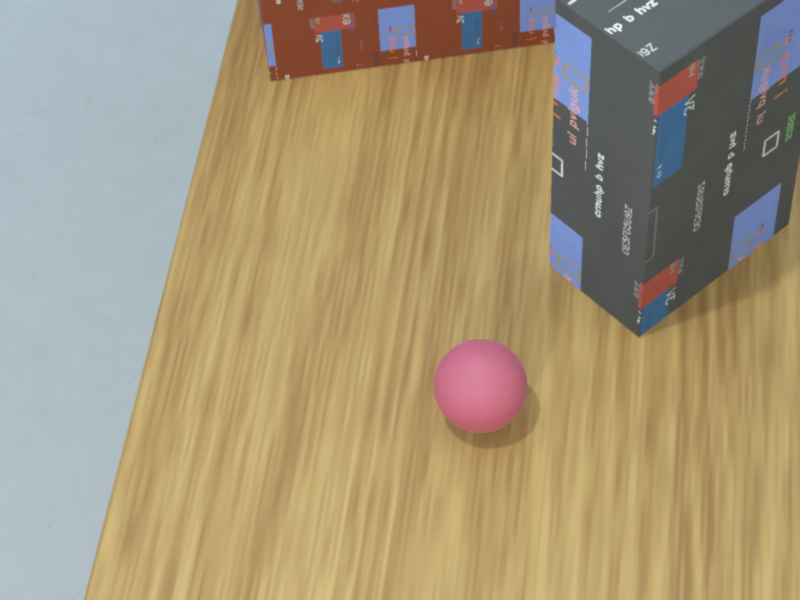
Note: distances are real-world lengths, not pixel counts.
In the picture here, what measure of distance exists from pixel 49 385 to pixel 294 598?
0.956 meters

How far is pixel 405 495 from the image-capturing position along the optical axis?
0.842 meters

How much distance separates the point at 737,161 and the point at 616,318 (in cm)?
9.2

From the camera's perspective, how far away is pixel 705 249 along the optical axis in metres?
0.883

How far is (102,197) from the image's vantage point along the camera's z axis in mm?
1869

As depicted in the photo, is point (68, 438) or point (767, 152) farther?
point (68, 438)

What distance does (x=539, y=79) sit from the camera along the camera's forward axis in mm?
995

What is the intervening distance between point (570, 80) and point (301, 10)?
0.649 feet

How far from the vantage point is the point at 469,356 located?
2.746 ft

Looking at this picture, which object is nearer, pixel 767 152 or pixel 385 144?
pixel 767 152

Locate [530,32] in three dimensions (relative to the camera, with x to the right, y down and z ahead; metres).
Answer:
(0.065, -0.133, 1.003)

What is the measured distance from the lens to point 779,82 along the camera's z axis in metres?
0.837

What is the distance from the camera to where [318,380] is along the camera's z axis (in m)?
0.882

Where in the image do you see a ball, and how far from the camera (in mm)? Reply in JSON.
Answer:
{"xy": [480, 385], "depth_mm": 832}

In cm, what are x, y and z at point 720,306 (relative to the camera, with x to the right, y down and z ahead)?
(14.3, 0.3, 89.9)

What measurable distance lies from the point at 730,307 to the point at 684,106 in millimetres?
137

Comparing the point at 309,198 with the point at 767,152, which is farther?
the point at 309,198

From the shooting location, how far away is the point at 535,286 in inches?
35.86
